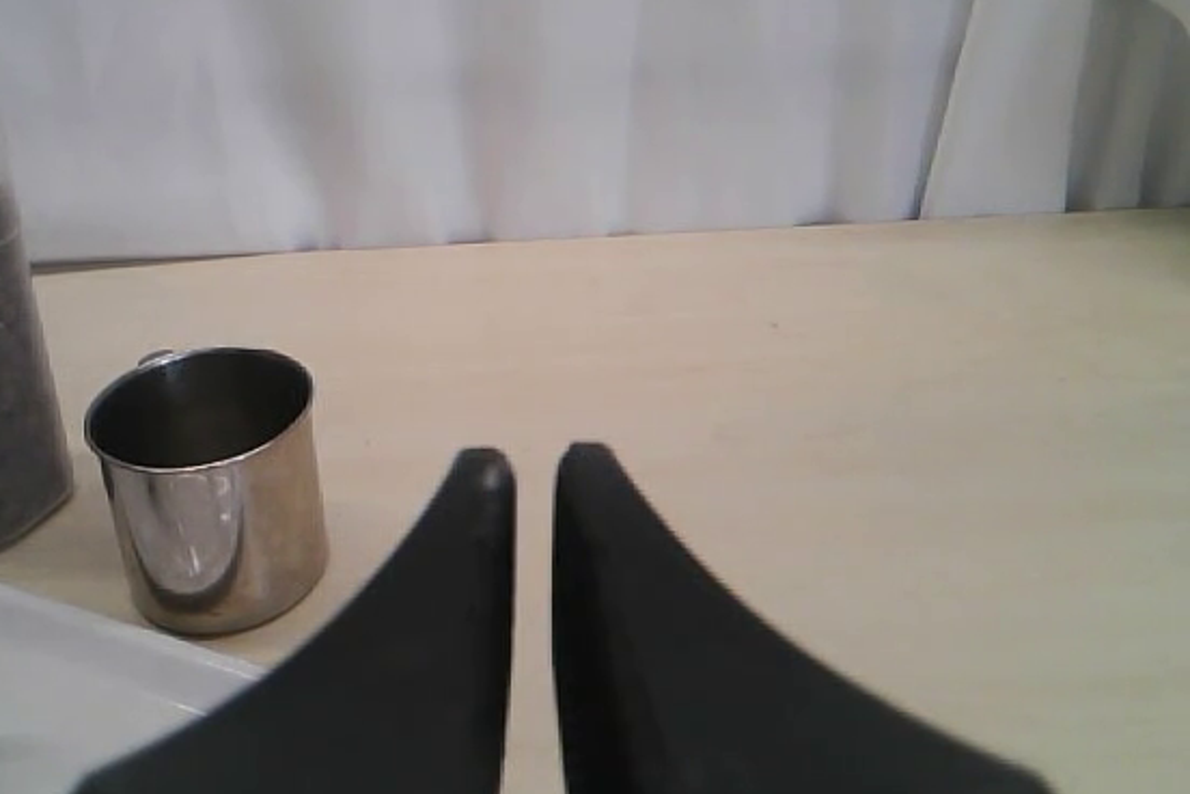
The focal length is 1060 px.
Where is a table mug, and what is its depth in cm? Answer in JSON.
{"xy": [210, 488], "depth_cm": 37.1}
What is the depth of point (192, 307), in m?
0.652
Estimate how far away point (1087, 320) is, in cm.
61.6
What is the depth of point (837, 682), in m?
0.070
